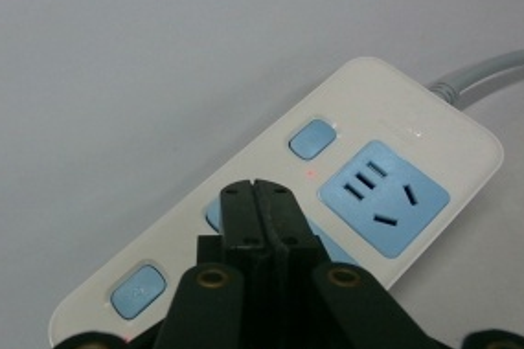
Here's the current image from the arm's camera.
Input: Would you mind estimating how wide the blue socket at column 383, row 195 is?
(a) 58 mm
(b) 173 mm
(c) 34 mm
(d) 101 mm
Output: c
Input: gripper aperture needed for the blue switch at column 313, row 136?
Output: 11 mm.
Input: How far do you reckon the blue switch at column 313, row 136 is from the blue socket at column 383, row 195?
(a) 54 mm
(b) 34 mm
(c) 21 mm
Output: b
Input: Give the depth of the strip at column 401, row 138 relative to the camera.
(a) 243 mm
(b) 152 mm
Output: b
